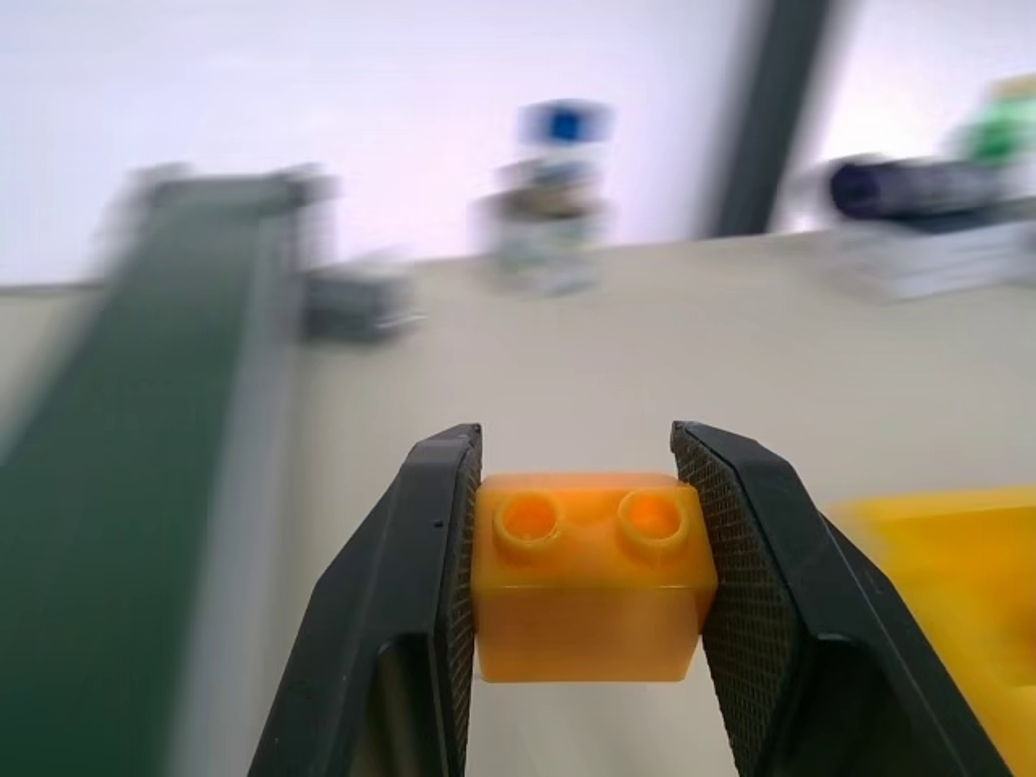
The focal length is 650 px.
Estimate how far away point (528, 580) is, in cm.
7.8
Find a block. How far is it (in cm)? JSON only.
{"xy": [588, 570], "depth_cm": 7.9}
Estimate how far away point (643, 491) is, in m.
0.084
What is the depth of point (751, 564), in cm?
7.0
